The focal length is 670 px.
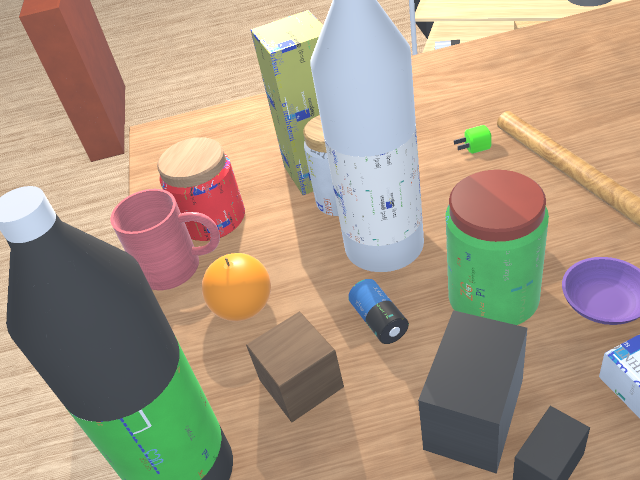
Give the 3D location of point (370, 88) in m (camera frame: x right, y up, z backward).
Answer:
(0.042, 0.126, -0.556)

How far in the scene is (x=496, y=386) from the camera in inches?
19.92

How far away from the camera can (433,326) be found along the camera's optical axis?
65.0 centimetres

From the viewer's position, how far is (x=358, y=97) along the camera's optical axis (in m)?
0.562

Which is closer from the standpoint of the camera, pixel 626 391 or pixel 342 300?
pixel 626 391

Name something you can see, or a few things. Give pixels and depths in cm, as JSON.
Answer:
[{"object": "block", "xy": [296, 365], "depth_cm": 57.1}, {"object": "plug", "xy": [475, 139], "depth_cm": 81.0}]

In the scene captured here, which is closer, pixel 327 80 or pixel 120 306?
pixel 120 306

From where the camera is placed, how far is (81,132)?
6.584 ft

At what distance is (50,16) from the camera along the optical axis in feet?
5.790

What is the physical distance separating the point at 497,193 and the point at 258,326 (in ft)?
0.900

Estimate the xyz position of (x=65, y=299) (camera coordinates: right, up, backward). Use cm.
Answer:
(-14.7, -3.4, -38.4)

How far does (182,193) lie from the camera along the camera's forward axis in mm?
735

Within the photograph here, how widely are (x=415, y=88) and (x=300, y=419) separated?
0.541m

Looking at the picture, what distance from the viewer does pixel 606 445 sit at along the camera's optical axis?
0.539 meters

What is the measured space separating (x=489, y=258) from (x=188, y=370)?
264 mm

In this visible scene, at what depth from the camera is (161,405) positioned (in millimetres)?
459

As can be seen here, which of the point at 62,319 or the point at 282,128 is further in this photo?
the point at 282,128

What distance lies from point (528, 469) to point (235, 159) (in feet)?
1.835
